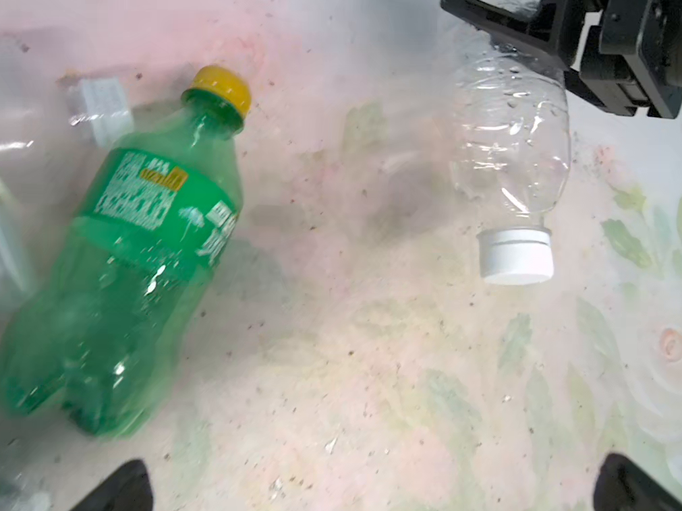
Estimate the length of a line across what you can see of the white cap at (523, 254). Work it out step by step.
Real size: about 3.2 cm
Endpoints: (479, 258), (552, 253)
Apparent size = sqrt((552 - 479)^2 + (258 - 253)^2) = 73 px
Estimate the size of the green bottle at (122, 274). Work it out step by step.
Real size: about 15.3 cm
Endpoints: (63, 408), (215, 66)
Apparent size = sqrt((215 - 63)^2 + (408 - 66)^2) = 374 px
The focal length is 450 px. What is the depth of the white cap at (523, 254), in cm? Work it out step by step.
Depth = focal length * real size / apparent size = 450 * 3.2 / 73 = 19.7 cm
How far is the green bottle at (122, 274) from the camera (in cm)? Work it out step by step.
Depth = focal length * real size / apparent size = 450 * 15.3 / 374 = 18.4 cm
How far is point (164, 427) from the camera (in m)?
0.212
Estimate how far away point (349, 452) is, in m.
0.238
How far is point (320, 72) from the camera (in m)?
0.305
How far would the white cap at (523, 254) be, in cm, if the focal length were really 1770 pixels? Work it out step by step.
Depth = focal length * real size / apparent size = 1770 * 3.2 / 73 = 77.6 cm
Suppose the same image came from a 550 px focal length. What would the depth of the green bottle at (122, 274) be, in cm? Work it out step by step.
Depth = focal length * real size / apparent size = 550 * 15.3 / 374 = 22.5 cm
